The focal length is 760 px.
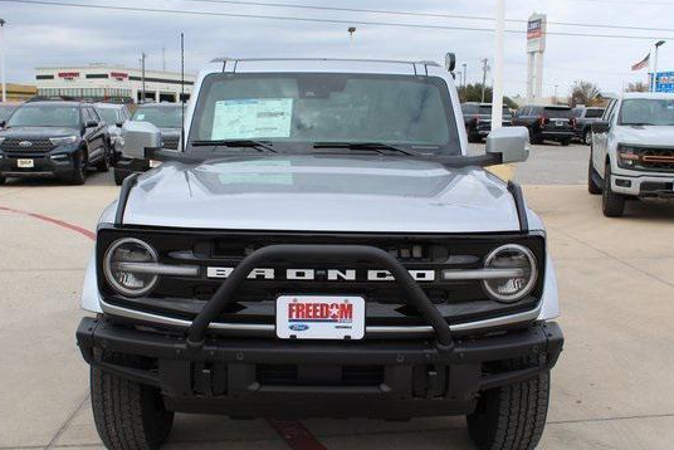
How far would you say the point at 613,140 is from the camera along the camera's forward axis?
11.2 metres

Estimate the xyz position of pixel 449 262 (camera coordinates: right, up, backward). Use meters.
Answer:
(0.43, -0.14, -2.92)

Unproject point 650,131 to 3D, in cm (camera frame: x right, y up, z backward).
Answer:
(449, 134, -1095)

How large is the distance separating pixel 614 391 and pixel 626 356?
712 millimetres

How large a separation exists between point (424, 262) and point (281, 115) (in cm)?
179

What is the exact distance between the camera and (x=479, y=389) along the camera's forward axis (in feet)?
9.53

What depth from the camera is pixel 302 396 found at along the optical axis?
9.24 feet

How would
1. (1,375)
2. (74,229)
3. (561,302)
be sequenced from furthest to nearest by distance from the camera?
1. (74,229)
2. (561,302)
3. (1,375)

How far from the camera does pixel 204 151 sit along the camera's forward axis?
4214mm

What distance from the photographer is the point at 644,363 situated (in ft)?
16.5

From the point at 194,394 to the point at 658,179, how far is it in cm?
919

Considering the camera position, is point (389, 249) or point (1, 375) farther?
point (1, 375)

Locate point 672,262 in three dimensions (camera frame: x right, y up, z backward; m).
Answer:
(3.64, -0.40, -8.29)

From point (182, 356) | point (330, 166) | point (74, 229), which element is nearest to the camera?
point (182, 356)

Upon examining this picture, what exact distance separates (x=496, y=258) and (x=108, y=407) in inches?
70.1

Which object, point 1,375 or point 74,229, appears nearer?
point 1,375

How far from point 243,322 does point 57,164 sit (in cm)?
1307

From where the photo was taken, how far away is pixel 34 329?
558 cm

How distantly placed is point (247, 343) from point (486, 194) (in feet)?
4.13

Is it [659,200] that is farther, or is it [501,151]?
[659,200]

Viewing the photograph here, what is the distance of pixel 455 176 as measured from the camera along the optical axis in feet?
12.2

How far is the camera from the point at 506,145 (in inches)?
161

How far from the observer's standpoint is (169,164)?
407 centimetres
